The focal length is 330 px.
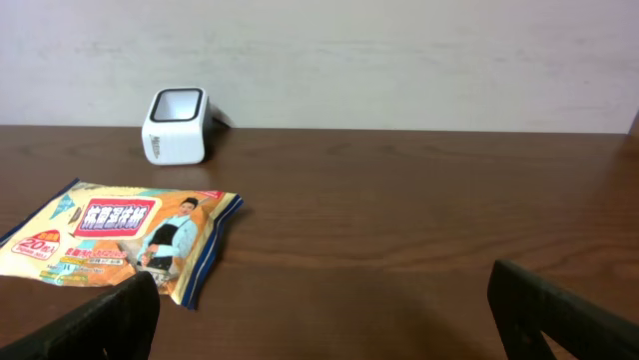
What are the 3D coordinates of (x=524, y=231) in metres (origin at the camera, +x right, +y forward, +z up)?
(0.236, 0.366, -0.060)

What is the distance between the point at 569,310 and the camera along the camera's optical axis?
65mm

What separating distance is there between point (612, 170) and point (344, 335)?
1.630 ft

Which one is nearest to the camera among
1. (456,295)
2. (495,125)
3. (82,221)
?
(456,295)

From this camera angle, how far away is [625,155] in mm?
523

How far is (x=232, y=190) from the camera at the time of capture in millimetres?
437

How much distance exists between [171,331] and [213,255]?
73 millimetres

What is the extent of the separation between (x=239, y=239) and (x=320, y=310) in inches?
4.95

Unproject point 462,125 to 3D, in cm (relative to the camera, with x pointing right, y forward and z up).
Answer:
(27.0, 59.7, 9.8)

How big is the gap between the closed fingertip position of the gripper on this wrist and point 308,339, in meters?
0.186

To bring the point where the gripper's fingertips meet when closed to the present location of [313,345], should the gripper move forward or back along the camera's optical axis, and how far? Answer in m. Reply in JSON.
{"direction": "forward", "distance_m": 0.157}

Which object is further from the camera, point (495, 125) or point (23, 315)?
point (495, 125)

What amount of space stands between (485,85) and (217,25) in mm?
464

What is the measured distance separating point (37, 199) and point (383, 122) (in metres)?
0.537

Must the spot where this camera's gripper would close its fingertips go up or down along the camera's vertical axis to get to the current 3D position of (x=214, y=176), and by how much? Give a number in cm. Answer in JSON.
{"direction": "up", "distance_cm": 3.8}

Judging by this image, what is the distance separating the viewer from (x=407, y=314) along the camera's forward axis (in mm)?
275

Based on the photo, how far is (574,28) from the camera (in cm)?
50.7

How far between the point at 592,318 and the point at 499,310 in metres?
0.025

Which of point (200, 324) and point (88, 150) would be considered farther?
point (88, 150)

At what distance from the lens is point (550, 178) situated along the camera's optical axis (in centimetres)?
46.3

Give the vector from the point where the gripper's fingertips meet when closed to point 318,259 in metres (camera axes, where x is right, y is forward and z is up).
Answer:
(0.002, 0.235, -0.047)

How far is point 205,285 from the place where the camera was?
0.991 ft

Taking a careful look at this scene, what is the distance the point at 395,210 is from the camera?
0.399 metres

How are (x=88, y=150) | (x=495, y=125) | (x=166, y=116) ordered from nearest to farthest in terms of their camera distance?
(x=166, y=116), (x=88, y=150), (x=495, y=125)

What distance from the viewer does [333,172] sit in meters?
0.478

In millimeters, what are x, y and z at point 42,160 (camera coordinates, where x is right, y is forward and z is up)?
(-435, 509, 29)

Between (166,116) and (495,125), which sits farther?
(495,125)
